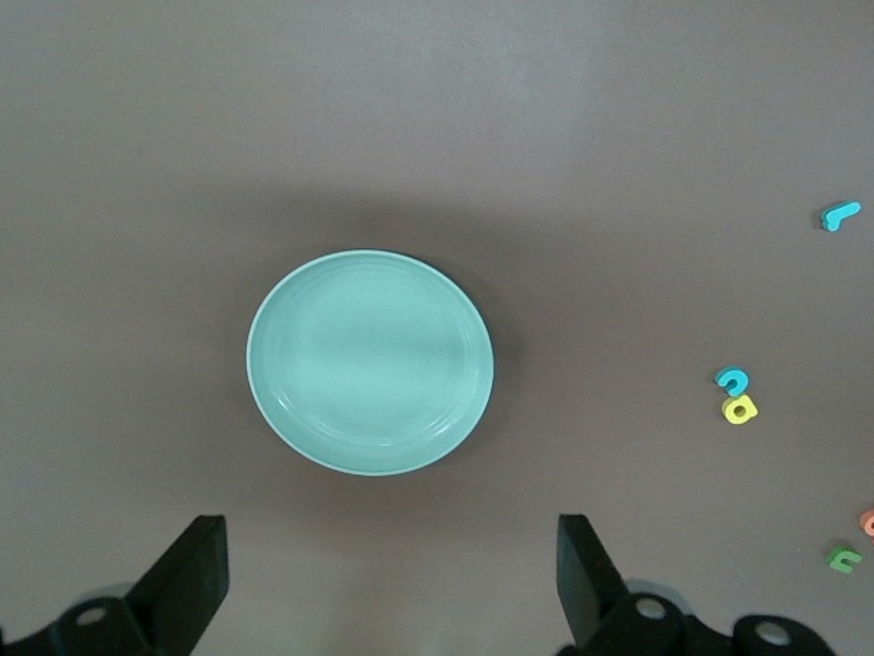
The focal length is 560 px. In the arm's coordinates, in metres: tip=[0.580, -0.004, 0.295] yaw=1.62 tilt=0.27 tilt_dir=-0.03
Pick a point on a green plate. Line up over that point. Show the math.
Green plate: at (369, 357)
Where the gripper would land: (423, 266)
Offset right in the image: about -0.047 m
Offset up in the image: about -0.083 m
Image right, in the arm's axes = (cos(yaw), sin(yaw)) = (cos(1.62), sin(1.62)) = (-0.049, 0.999)
Image up, in the arm's axes = (-sin(yaw), cos(yaw)) = (-0.999, -0.049)
Move = offset right * image right + offset up * image up = -0.047 * (-0.049, 0.999) + (-0.083) * (-0.999, -0.049) = (0.085, -0.043) m
Goal = tip + move = (0.580, -0.004) + (0.085, -0.043) = (0.665, -0.047) m
Distance to move = sqrt(0.085^2 + (-0.043)^2) = 0.095 m
Already lined up (within 0.02 m)? 0.095 >= 0.02, so no
